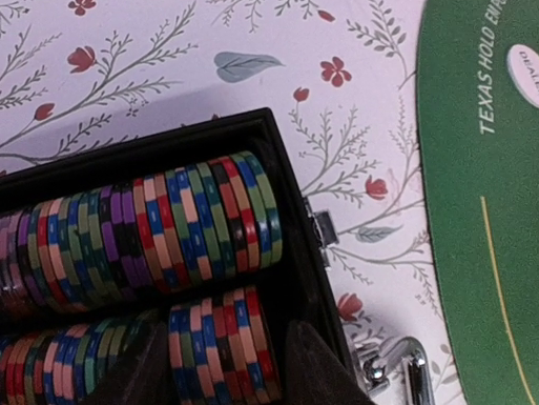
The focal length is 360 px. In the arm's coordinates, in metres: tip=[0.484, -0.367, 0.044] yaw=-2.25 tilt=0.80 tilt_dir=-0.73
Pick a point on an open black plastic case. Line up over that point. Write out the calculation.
Open black plastic case: pixel (104, 156)
Spot straight below the gripper: (227, 337)
Error right in the image ≈ -0.042 m
Error up in the image ≈ 0.056 m
Image right, in the arm's axes = (cos(yaw), sin(yaw)) = (cos(-2.25), sin(-2.25)) = (-0.628, -0.778)
Image up, in the arm's axes = (-sin(yaw), cos(yaw)) = (0.778, -0.628)
Move = error right * image right + error up * image up = -0.042 * (-0.628, -0.778) + 0.056 * (0.778, -0.628) = (0.070, -0.002) m
Goal = tip + move = (0.484, -0.367) + (0.070, -0.002) = (0.554, -0.369) m
Length of the move = sqrt(0.070^2 + (-0.002)^2) = 0.070 m
Already lined up (within 0.02 m)? 0.070 >= 0.02, so no
